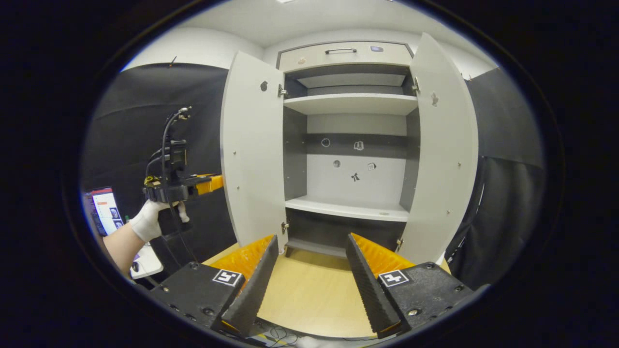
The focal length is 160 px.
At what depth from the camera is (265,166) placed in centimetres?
50.9

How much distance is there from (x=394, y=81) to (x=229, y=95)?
0.655 metres

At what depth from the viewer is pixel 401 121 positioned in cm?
60.2

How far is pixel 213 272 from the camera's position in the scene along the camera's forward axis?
0.063 meters

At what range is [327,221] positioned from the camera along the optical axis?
2.423ft

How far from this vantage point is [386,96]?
14.49 inches

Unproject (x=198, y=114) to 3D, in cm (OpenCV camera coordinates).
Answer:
(-83.3, -53.7, 83.9)

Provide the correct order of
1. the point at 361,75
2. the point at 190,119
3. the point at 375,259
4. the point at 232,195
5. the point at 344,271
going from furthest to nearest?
the point at 190,119, the point at 344,271, the point at 361,75, the point at 232,195, the point at 375,259

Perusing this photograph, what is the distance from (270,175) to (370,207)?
0.444 meters

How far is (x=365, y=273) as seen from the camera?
0.079 m

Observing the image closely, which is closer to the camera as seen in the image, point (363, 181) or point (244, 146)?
point (244, 146)

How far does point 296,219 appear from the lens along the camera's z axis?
0.752 metres

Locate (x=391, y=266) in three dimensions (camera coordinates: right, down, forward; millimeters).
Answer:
(56, 70, 80)

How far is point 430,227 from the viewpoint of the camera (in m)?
0.258

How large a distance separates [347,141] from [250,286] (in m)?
0.782

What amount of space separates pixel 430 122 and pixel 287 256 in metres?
0.900

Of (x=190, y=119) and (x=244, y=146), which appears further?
(x=190, y=119)

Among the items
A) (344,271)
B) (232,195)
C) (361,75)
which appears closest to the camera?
(232,195)

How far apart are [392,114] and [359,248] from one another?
731 mm

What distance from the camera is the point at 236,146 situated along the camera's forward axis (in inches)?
14.83

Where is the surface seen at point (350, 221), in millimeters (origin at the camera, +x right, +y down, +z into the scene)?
(193, 239, 708)

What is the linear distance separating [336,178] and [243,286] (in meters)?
0.793

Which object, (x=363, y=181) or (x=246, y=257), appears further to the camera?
(x=363, y=181)
